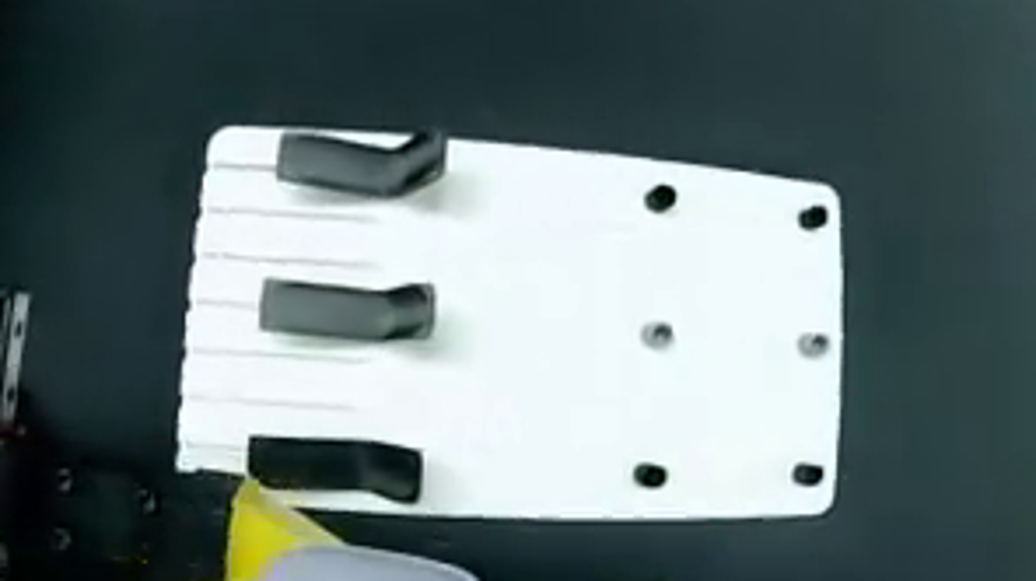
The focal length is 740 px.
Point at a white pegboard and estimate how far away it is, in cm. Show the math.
Pixel: (610, 337)
Opposite edges: (503, 517), (527, 147)
Apparent size = √((527 - 503)² + (517 - 147)²) = 371 px
Actual size ≈ 16.0 cm
Distance from the camera = focal length · actual size / apparent size = 740 · 16.0 / 371 = 31.9 cm
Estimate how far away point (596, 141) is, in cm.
32.8
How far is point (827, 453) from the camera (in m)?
0.313
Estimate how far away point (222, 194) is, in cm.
30.9
